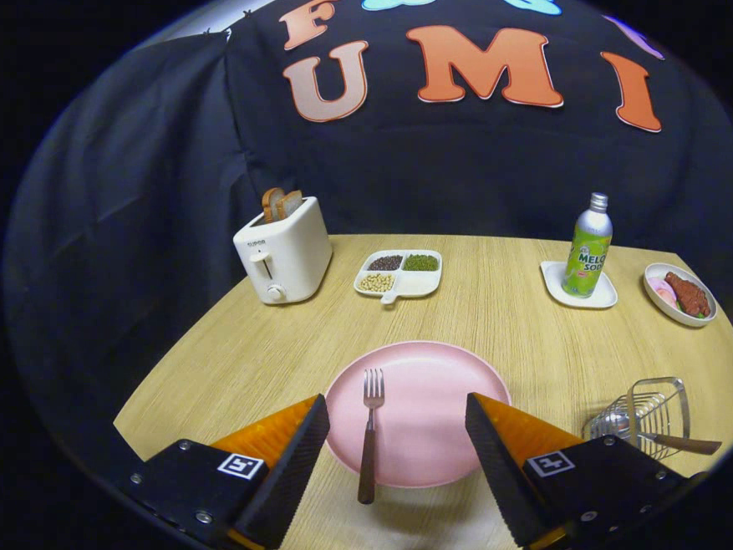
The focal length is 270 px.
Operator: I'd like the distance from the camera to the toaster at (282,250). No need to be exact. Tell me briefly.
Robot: Estimated at 0.43 m.
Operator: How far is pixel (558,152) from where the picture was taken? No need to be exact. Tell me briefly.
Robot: Looks like 0.46 m.
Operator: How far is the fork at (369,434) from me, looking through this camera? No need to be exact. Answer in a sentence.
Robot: The depth is 0.23 m.
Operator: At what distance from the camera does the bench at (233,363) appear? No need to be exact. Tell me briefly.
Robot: Estimated at 0.38 m.
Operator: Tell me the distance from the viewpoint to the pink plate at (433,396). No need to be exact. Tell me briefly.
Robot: Somewhere near 0.27 m.
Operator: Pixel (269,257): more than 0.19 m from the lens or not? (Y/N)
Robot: Y
